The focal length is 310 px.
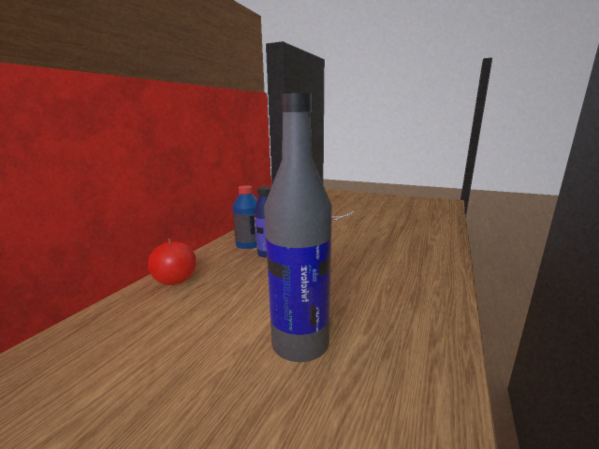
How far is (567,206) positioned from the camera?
881mm

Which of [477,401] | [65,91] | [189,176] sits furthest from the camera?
[189,176]

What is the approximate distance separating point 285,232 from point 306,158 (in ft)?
0.260

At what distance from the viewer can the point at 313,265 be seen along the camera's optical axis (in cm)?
33.5

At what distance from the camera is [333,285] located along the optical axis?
542 mm

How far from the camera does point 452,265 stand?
0.609 meters

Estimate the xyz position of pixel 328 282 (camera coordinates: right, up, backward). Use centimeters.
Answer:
(3.3, -6.8, -36.1)

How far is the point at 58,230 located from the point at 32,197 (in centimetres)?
7.9

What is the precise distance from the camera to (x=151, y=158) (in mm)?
801

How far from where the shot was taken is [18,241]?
567mm

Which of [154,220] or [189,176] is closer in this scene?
[154,220]

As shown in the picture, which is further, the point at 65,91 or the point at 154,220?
the point at 154,220

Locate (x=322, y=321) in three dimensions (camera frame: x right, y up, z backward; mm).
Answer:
(27, -115, -368)

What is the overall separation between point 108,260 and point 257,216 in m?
0.391

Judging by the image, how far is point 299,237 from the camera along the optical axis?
32.1cm

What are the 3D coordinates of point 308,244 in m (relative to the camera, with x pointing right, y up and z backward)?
(0.009, -0.021, -0.326)

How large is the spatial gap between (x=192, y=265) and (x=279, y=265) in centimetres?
26.3

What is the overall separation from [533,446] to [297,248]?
1.074 meters

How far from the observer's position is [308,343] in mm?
367

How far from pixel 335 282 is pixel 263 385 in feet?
0.813

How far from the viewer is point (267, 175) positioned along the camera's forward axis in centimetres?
134.0

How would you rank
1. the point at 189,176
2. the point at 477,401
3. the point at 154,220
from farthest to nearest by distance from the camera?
the point at 189,176 > the point at 154,220 > the point at 477,401

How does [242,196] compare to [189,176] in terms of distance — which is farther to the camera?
[189,176]
